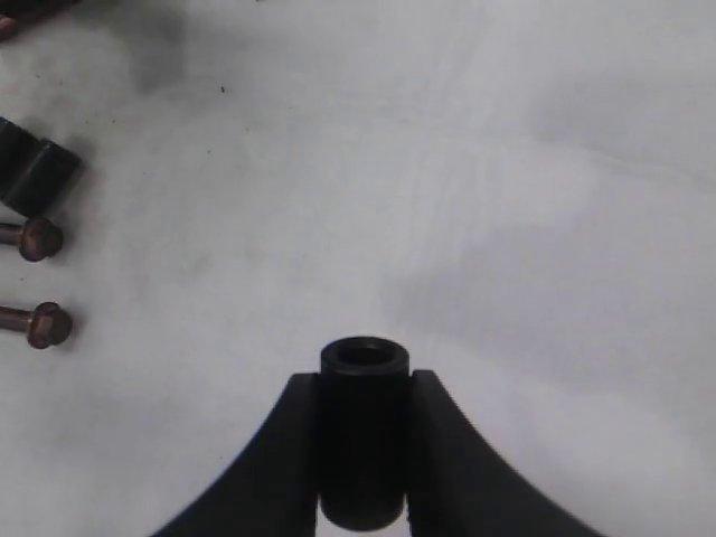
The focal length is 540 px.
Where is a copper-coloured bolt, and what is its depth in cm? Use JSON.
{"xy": [46, 324], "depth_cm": 23.3}
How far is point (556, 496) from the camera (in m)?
0.232
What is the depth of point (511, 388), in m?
0.237
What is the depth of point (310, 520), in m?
0.090
